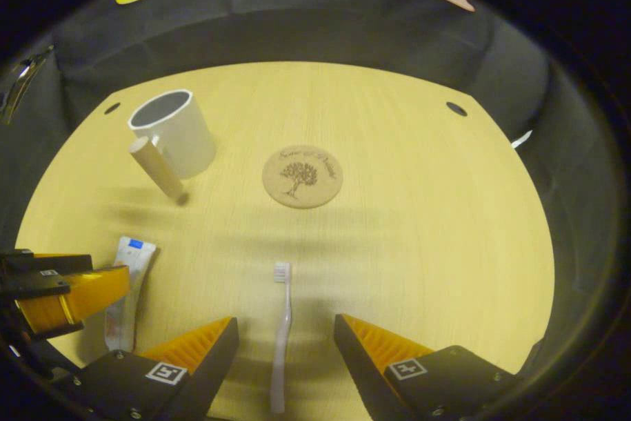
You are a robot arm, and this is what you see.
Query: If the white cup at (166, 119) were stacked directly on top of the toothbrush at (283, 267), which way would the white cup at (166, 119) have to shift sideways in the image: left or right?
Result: right
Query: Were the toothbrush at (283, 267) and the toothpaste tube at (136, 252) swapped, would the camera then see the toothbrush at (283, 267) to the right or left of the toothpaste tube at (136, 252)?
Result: left
